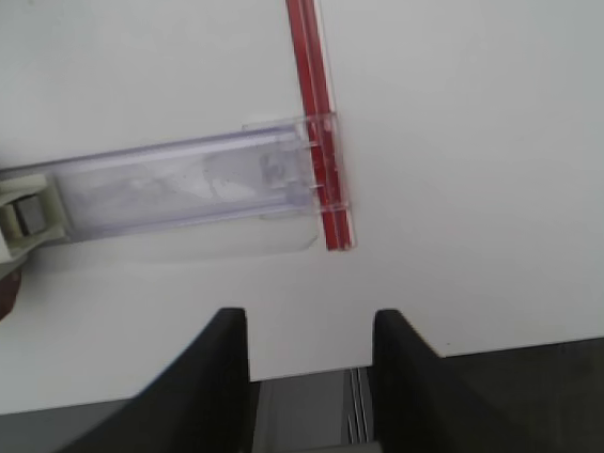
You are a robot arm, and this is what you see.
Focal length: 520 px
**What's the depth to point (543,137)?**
199 mm

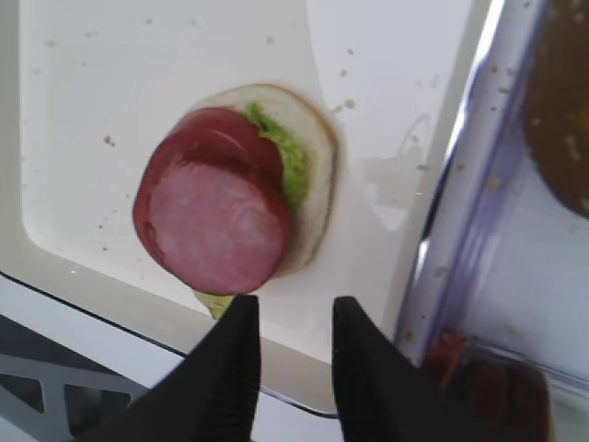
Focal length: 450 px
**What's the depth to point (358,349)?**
89 mm

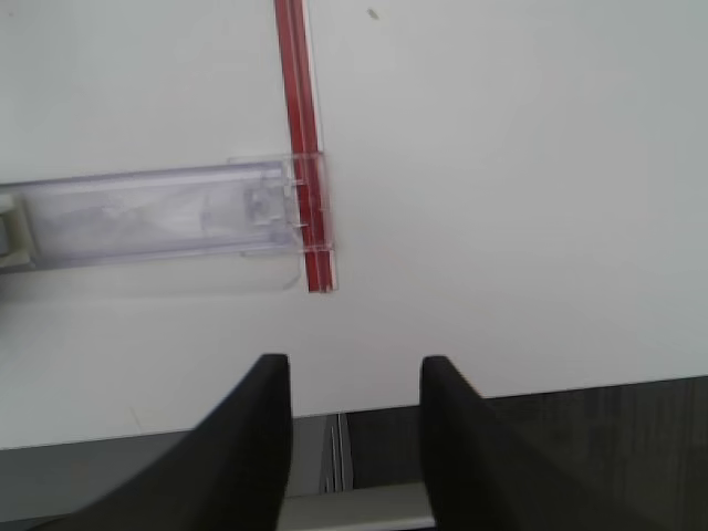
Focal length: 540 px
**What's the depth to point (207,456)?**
79 mm

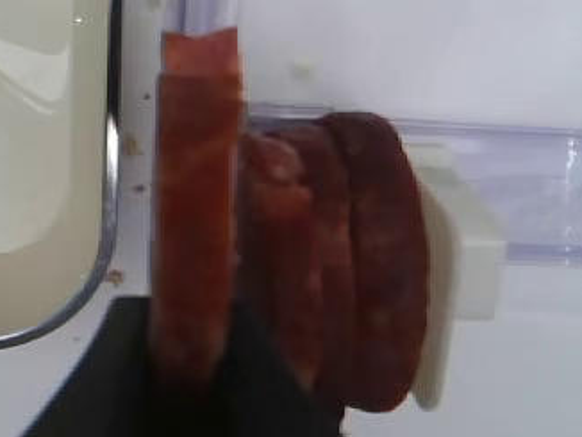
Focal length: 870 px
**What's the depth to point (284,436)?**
86 mm

